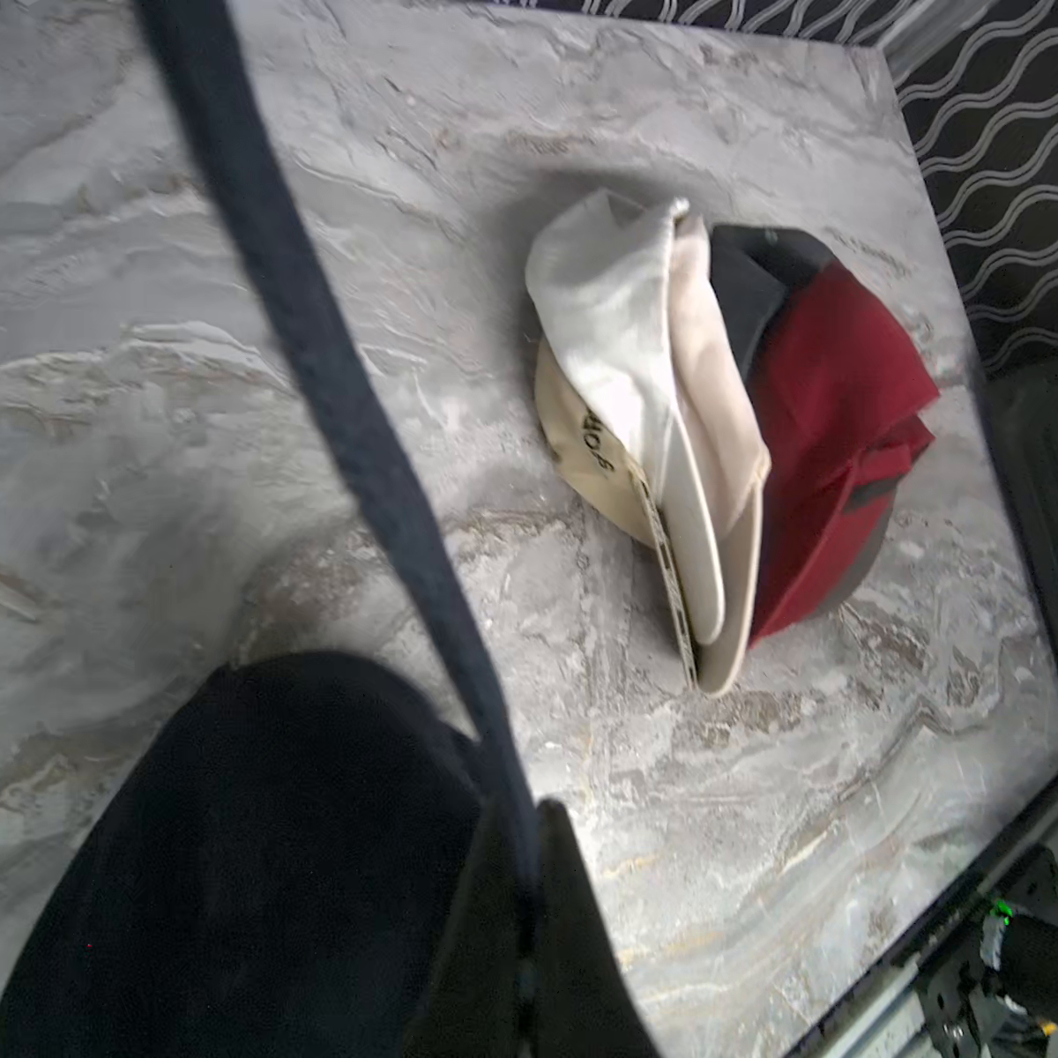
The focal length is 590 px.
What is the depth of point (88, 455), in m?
0.278
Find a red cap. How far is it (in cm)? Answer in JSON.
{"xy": [839, 387], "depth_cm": 29.1}
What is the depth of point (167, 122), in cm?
31.4
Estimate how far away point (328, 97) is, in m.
0.354
